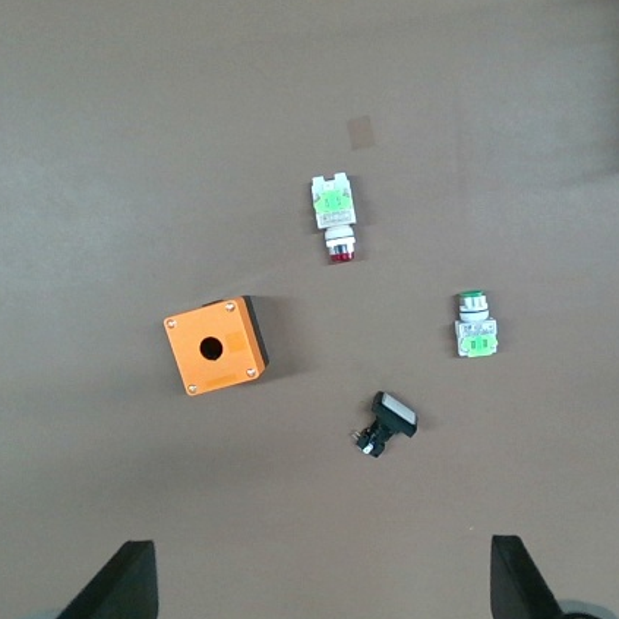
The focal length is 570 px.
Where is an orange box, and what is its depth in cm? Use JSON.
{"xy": [217, 341], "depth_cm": 53.6}
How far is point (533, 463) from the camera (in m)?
0.608
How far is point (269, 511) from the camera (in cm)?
61.6
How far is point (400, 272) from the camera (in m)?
0.578
